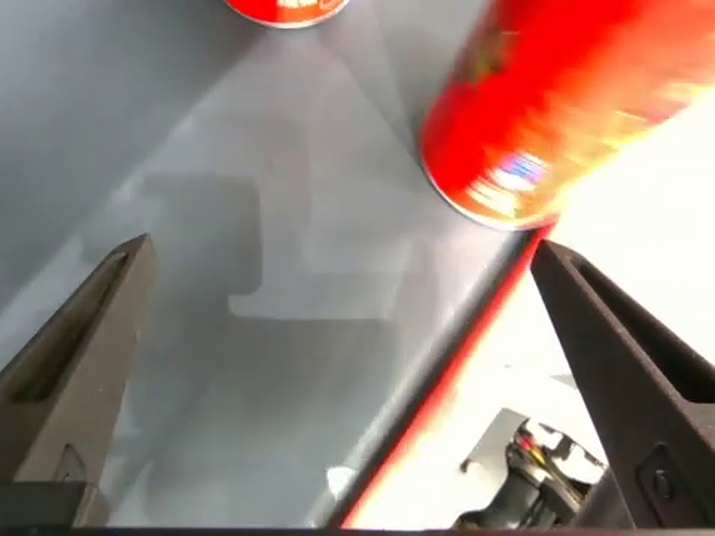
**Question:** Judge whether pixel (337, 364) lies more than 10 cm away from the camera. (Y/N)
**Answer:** Y

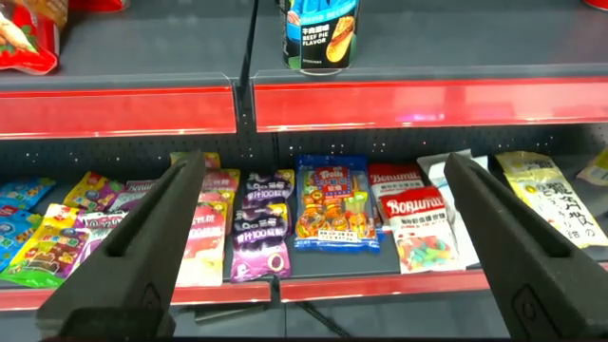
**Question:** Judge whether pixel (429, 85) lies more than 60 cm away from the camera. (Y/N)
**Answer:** N

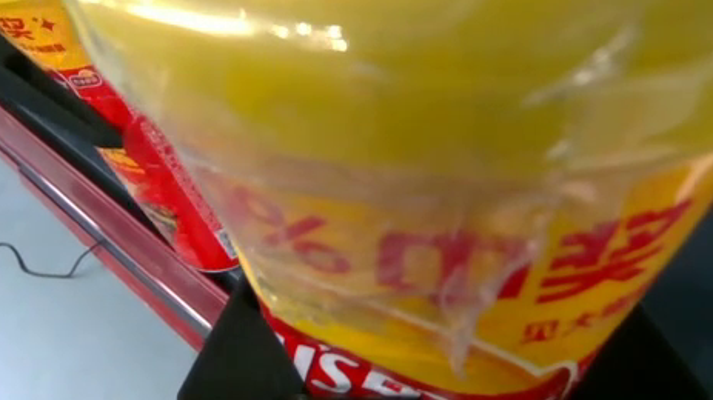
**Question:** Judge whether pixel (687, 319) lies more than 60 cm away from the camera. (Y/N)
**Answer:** N

